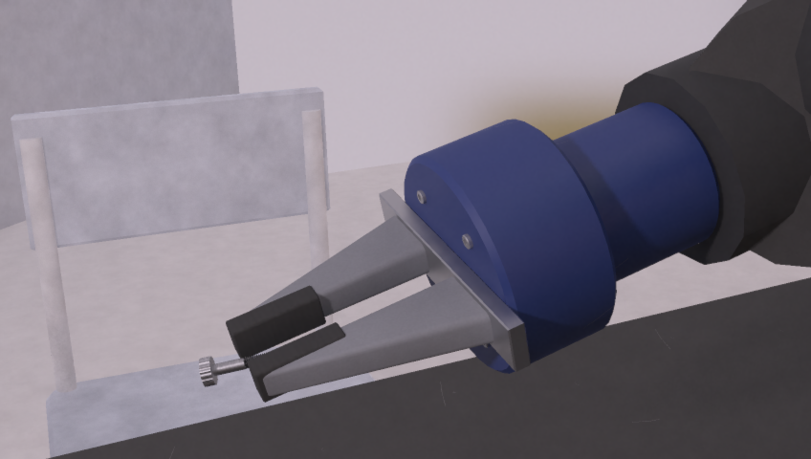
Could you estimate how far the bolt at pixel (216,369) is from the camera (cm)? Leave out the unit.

32.7

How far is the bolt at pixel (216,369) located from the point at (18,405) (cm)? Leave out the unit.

227.8

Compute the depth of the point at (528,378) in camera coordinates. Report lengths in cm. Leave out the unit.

69.2

